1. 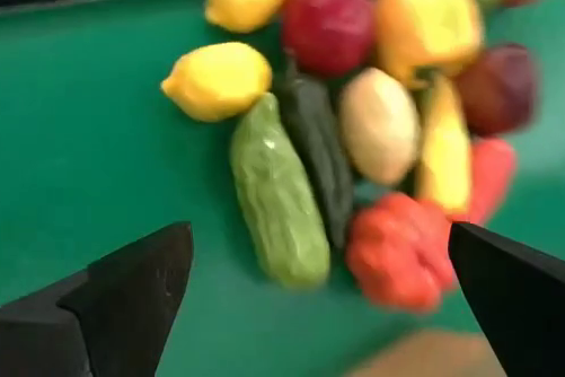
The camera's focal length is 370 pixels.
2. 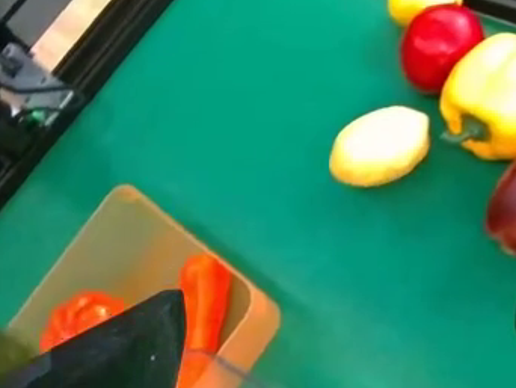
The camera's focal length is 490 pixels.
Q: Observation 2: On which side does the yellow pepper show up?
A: right
